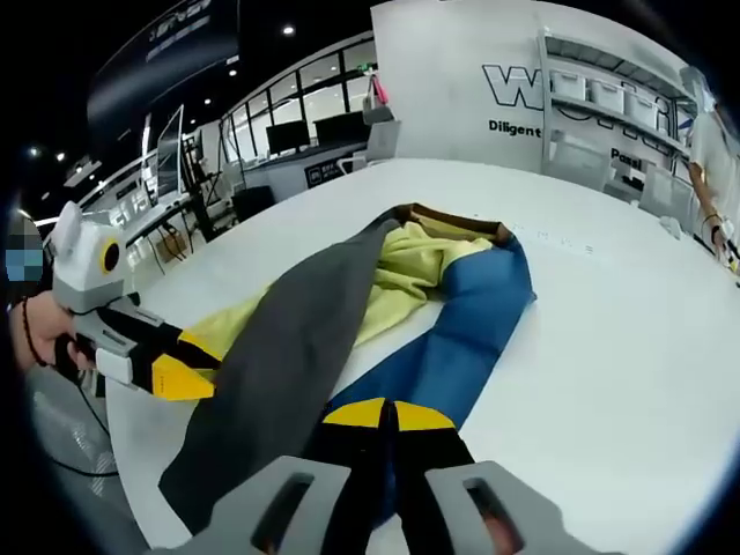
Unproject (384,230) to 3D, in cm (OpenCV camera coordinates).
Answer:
(0.0, -6.6, 27.0)

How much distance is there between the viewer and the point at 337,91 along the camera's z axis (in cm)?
286.3

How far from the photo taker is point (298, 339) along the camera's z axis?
17.4 cm

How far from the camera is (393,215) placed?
325 millimetres

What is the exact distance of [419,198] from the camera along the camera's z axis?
0.478 metres

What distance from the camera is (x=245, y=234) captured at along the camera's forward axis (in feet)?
1.488

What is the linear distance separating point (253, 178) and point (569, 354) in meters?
2.896

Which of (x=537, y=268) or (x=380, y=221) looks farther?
(x=380, y=221)

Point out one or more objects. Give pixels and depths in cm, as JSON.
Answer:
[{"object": "blue sleeve", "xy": [463, 337], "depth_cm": 17.2}, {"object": "collar", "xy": [445, 220], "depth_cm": 31.7}]

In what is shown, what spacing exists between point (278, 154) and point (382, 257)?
9.731 ft

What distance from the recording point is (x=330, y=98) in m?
2.988

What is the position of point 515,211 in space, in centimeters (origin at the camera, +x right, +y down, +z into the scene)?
(24.7, -14.8, 39.8)

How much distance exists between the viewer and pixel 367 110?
204.2 cm

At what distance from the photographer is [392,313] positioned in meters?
0.212

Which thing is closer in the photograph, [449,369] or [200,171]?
[449,369]

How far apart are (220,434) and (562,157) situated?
2025 mm

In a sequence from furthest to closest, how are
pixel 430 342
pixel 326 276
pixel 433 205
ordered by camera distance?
pixel 433 205, pixel 326 276, pixel 430 342

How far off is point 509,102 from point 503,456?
267.9 centimetres
